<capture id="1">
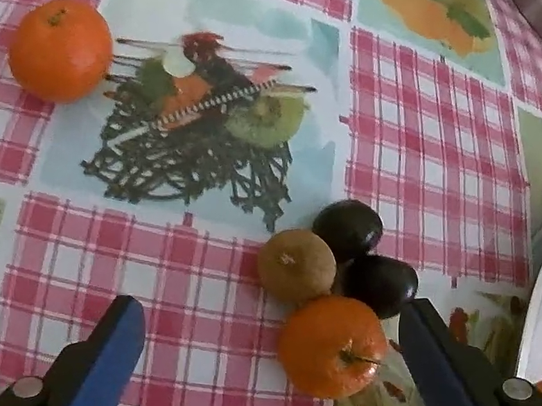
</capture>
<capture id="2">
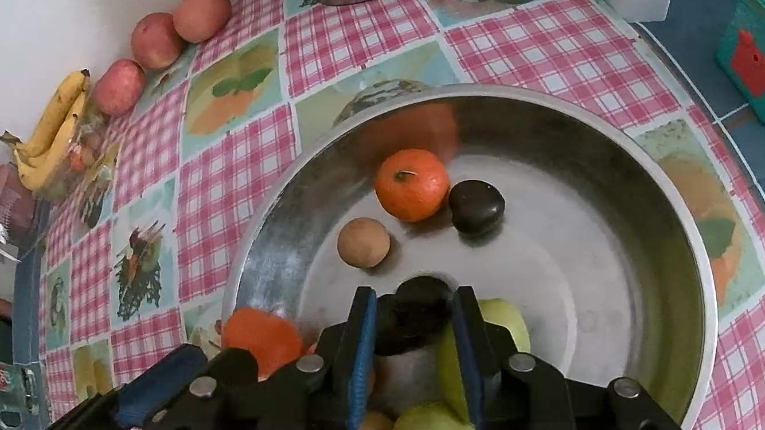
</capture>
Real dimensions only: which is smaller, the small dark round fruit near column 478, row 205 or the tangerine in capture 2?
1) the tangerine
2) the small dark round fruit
2

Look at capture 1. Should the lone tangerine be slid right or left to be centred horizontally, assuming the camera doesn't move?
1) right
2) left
1

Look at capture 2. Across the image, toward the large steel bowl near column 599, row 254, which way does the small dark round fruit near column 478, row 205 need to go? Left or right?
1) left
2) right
2

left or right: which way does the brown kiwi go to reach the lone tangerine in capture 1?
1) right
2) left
2

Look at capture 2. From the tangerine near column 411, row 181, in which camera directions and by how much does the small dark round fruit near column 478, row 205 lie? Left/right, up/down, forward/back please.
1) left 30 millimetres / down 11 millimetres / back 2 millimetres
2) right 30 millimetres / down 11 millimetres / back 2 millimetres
2

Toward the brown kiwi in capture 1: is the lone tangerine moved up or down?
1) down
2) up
1

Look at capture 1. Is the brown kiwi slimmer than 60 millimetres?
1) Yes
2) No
1

